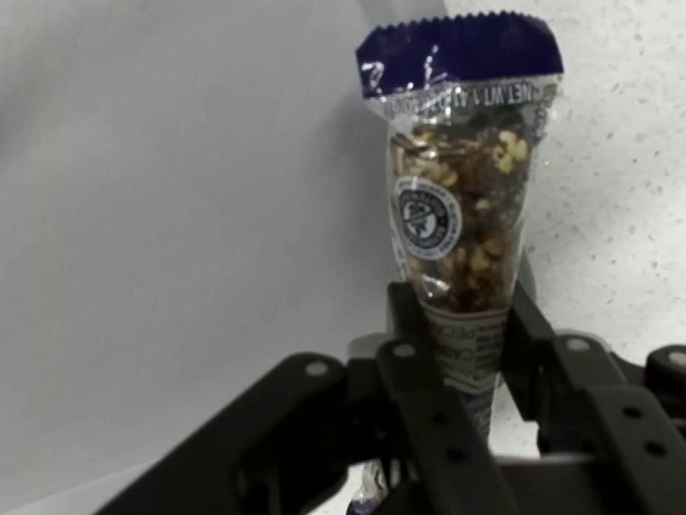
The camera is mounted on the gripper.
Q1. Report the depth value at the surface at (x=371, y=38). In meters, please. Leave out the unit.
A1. 0.134

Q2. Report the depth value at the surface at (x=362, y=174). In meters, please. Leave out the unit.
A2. 0.193

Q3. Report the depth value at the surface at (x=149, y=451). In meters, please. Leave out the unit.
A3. 0.255

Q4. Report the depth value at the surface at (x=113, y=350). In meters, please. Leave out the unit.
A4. 0.226

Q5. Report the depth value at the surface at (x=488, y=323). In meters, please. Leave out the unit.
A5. 0.146

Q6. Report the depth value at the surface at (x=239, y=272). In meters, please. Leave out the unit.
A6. 0.211

